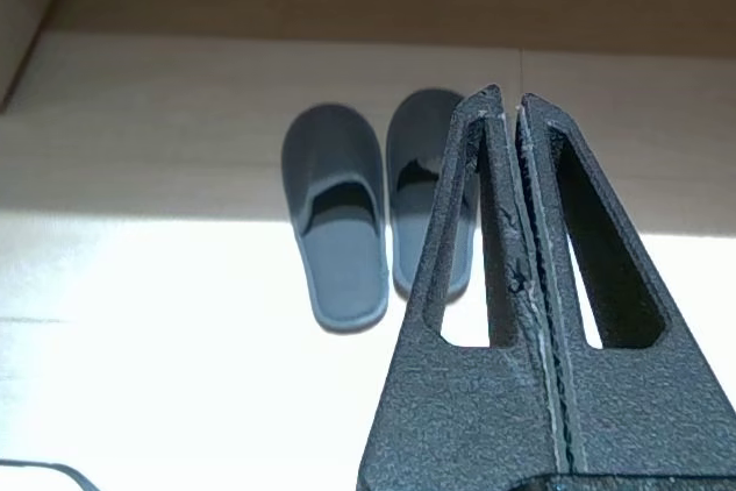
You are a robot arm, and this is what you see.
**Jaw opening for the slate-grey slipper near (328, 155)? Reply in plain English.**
Something like 3.8 in.

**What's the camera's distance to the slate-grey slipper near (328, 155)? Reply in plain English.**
Its depth is about 31.0 in.

